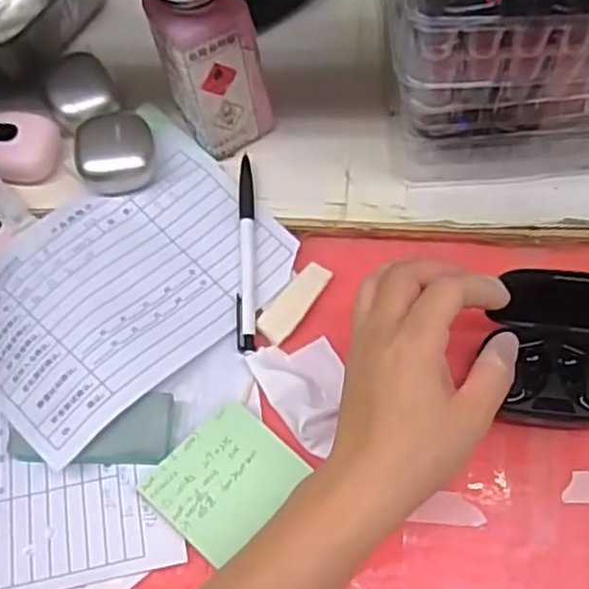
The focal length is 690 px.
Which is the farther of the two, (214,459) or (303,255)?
(303,255)

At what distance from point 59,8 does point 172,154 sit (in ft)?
0.450

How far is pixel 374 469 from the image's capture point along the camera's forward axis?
1.013ft

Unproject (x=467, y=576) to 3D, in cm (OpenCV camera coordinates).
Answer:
(9.6, 15.6, 35.3)

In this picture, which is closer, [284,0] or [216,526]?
[216,526]

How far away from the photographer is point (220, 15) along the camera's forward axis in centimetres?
43.2

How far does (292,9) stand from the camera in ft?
1.896

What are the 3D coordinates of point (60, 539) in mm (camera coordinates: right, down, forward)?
(-130, 138, 383)

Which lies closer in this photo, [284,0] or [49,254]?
[49,254]

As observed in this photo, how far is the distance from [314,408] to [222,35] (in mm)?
224

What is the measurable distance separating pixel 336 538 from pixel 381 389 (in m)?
0.073

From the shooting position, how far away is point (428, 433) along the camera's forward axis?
0.310m

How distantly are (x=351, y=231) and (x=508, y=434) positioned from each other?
17.4 cm

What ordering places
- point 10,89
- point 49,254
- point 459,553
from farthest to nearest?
1. point 10,89
2. point 49,254
3. point 459,553

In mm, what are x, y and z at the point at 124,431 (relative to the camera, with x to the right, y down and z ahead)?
(-97, 81, 402)

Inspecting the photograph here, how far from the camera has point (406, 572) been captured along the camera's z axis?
35.6cm

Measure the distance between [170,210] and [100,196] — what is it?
4.6 centimetres

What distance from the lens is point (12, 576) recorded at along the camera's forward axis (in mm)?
373

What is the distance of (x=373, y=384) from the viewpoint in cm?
32.6

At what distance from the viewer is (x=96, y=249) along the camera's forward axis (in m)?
0.464

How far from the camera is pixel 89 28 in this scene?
58.0 cm

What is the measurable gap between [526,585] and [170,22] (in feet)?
1.228

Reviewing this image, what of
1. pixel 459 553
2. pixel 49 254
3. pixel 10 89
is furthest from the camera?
pixel 10 89
